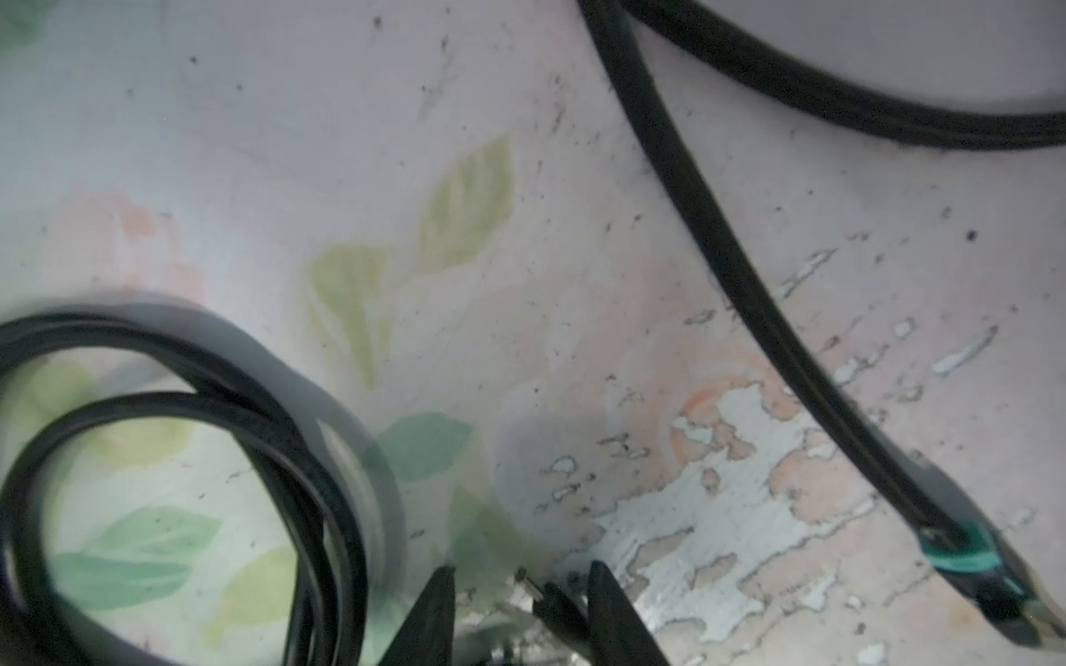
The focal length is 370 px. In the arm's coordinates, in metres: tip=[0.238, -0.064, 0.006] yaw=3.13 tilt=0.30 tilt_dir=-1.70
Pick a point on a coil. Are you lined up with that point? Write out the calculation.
Coil: at (173, 409)
Spot straight below the gripper: (516, 575)
Error right in the picture ≈ -0.074 m
Error up in the picture ≈ 0.042 m
Picture right, in the arm's axes = (cos(yaw), sin(yaw)) = (cos(3.13), sin(3.13)) = (-1.000, 0.012)
Picture up, in the arm's axes = (-sin(yaw), cos(yaw)) = (-0.012, -1.000)
Move = error right × picture right + error up × picture up = -0.074 × (-1.000, 0.012) + 0.042 × (-0.012, -1.000) = (0.073, -0.043) m
Goal = tip + move = (0.238, -0.064) + (0.073, -0.043) = (0.311, -0.107) m
Length of the move = √(0.073² + (-0.043)²) = 0.085 m
Lined up (within 0.02 m)? 0.085 ≥ 0.02, so no
